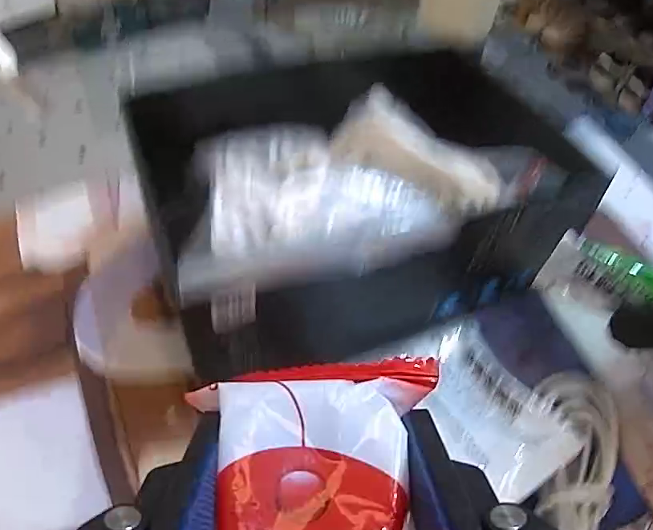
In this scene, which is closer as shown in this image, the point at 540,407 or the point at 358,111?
the point at 540,407

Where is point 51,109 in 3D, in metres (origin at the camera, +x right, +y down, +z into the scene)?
(-0.687, -0.403, 1.063)

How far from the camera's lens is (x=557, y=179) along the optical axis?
0.629 feet

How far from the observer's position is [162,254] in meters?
0.138

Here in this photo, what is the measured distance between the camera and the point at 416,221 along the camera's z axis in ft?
0.476

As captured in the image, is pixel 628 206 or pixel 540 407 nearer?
pixel 540 407

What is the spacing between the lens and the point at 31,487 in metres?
0.147

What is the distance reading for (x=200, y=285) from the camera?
0.404 ft

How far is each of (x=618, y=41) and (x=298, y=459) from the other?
1.715 m

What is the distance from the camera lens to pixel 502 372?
0.194 meters

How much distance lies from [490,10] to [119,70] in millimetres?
1112

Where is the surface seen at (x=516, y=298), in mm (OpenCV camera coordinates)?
(91, 15, 224)

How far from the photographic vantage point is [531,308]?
221 millimetres

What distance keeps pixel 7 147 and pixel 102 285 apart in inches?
40.49

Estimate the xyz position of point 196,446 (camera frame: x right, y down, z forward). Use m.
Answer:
(-0.027, 0.038, 0.096)

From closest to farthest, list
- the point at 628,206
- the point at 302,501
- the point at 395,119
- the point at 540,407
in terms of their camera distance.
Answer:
the point at 302,501
the point at 540,407
the point at 395,119
the point at 628,206

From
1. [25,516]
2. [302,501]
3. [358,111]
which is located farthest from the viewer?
[358,111]

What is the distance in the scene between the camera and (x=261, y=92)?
213mm

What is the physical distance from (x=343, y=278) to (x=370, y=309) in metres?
0.026

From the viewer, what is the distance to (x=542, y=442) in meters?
0.163

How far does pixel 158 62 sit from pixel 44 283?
1.211m

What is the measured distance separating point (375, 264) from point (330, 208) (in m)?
0.021

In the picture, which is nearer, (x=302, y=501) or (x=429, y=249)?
(x=302, y=501)
